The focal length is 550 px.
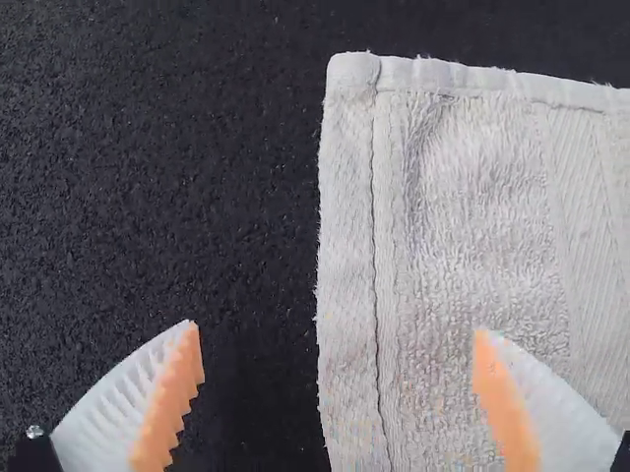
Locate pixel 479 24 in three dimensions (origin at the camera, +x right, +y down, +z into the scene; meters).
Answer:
(0.043, -0.069, 0.151)

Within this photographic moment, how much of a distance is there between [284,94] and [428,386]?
83mm

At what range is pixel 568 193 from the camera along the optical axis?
14.1 cm

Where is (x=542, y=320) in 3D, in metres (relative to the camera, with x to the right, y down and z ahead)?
(0.053, 0.019, 0.132)

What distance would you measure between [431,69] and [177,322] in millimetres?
96

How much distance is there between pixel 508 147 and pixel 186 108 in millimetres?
87

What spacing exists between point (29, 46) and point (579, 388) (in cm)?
19.3

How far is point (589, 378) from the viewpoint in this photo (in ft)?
0.425

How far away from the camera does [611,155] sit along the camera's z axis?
0.478 ft

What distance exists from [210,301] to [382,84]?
0.072m

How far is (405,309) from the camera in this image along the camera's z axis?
0.129m

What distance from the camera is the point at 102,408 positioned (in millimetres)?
83

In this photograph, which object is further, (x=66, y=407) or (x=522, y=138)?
(x=522, y=138)

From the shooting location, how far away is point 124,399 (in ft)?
0.279

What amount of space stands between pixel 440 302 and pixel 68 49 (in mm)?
130

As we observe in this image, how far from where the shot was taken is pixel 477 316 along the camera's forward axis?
0.130 metres

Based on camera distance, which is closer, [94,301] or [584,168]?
[94,301]

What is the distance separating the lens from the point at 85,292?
12.1 centimetres

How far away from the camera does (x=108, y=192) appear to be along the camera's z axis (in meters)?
0.127

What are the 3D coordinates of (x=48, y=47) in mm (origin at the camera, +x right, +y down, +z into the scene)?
(-91, -62, 134)
